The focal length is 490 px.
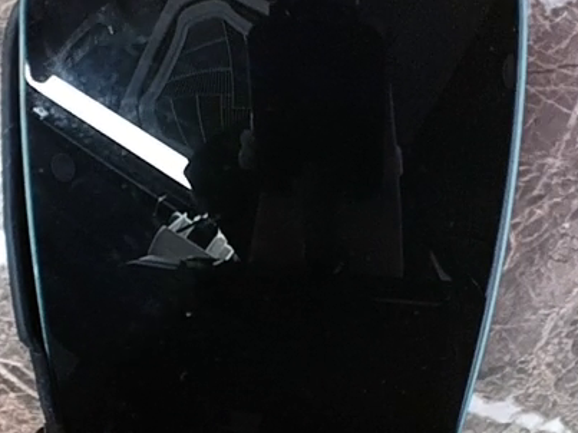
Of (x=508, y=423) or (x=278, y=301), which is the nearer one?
(x=278, y=301)

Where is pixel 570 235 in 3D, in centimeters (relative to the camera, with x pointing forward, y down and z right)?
(9.2, 0.4, 5.9)

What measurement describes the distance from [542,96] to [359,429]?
0.072 meters

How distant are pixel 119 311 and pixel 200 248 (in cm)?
1.8

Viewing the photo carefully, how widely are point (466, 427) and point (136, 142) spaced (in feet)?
0.299

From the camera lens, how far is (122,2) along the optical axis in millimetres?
64

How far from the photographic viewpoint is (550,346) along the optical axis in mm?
97

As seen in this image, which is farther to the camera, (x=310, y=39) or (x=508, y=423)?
(x=508, y=423)

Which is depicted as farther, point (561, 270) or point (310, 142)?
point (561, 270)

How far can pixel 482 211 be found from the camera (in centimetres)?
7.7

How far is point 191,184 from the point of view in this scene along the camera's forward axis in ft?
0.236

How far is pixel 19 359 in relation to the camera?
0.089m

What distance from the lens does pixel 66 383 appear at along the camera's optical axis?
0.261 ft

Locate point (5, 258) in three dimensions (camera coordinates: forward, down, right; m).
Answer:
(0.084, 0.008, -0.055)

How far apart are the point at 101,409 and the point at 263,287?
39mm

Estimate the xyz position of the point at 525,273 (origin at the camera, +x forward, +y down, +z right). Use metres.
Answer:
(0.093, 0.012, 0.049)

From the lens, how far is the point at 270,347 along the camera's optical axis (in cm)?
8.0

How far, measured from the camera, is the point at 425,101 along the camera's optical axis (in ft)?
0.235

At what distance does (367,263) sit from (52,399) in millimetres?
62

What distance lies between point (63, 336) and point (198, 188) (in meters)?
0.036

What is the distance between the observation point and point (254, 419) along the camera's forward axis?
83mm
